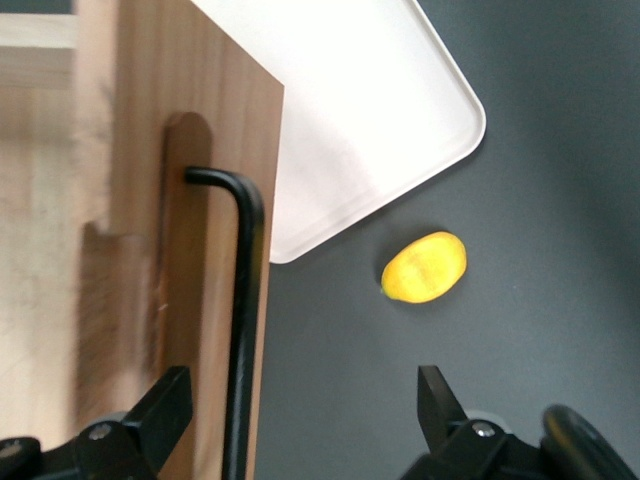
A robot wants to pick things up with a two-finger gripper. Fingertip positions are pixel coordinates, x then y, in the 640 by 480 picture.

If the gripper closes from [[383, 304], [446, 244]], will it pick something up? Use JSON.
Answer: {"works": false, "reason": "finger_hits_object"}

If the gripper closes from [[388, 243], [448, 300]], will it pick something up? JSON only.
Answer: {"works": true}

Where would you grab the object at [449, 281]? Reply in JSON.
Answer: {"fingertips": [[399, 237], [447, 297]]}

